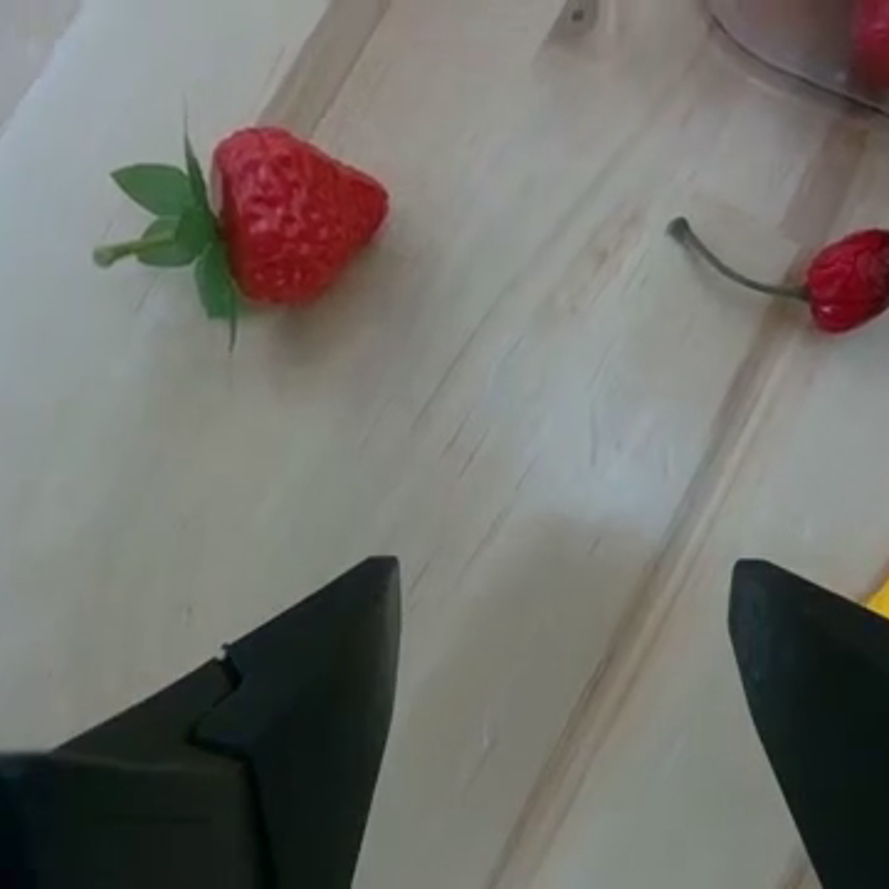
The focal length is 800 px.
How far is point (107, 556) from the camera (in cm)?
16.3
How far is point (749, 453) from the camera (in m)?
0.173
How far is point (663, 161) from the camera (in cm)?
17.5
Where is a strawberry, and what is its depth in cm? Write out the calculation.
Location: (304, 206)
Opposite edges: (242, 289), (317, 151)
Apparent size = sqrt((317 - 242)^2 + (289 - 151)^2) = 157 px
Real size: about 2.9 cm
Distance from the camera = focal length * real size / apparent size = 800 * 2.9 / 157 = 14.8 cm
